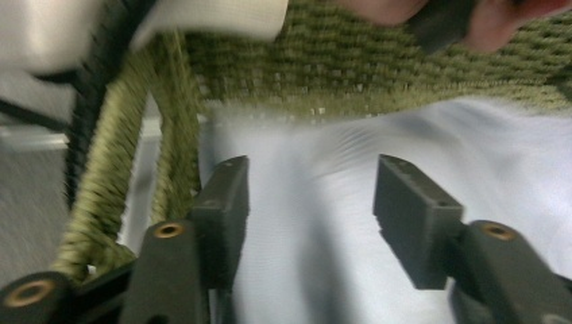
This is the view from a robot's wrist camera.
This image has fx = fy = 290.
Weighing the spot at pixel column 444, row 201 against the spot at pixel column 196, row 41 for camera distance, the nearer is the spot at pixel column 444, row 201.
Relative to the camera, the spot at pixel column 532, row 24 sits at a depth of 24.2 centimetres.
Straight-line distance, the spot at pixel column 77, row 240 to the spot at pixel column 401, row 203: 8.3 centimetres.
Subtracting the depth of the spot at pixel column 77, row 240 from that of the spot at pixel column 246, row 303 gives 10.4 centimetres.
